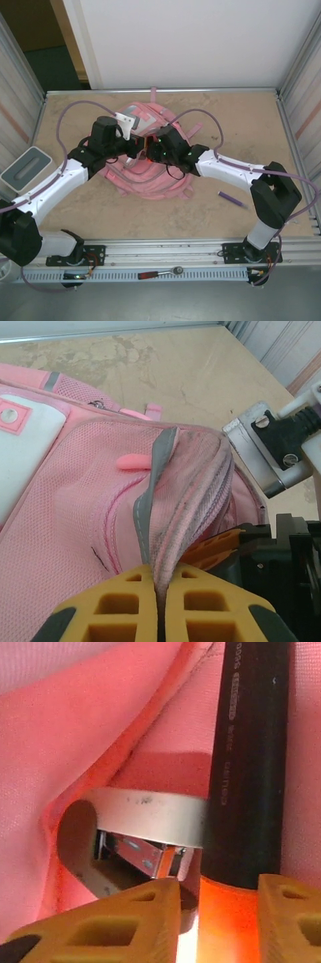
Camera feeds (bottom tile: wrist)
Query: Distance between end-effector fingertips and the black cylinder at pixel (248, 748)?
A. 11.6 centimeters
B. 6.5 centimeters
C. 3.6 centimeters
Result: C.
